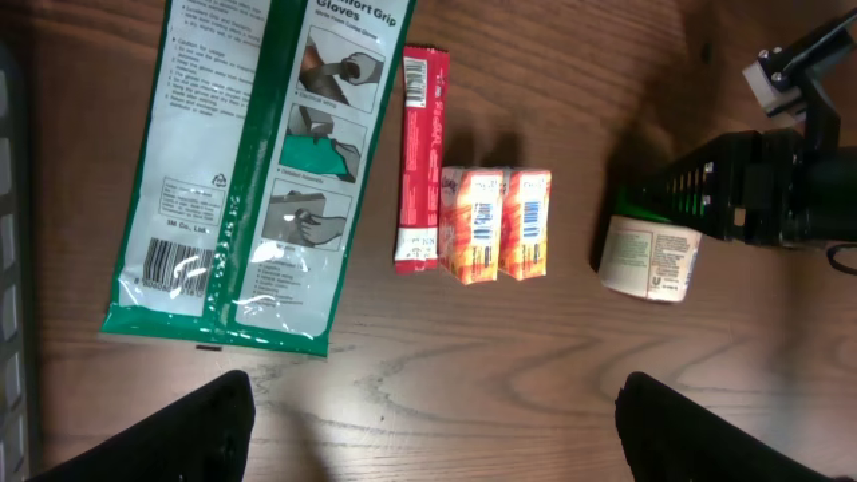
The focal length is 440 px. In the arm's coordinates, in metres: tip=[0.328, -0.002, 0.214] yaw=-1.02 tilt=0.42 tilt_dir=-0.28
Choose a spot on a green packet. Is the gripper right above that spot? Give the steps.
Green packet: at (275, 71)
Going straight down, the gripper lands at: (332, 239)
Error right in the picture ≈ -0.031 m
Error up in the picture ≈ 0.104 m
Picture right, in the arm's axes = (cos(yaw), sin(yaw)) = (cos(-1.02), sin(-1.02)) = (0.523, -0.852)
Picture up, in the arm's axes = (-sin(yaw), cos(yaw)) = (0.852, 0.523)
Move = error right × picture right + error up × picture up = -0.031 × (0.523, -0.852) + 0.104 × (0.852, 0.523) = (0.072, 0.081) m
New position = tip + move = (0.328, -0.002) + (0.072, 0.081) = (0.400, 0.079) m
Distance to move = √(0.072² + 0.081²) = 0.108 m
Lined up (within 0.02 m)? 0.108 ≥ 0.02, so no
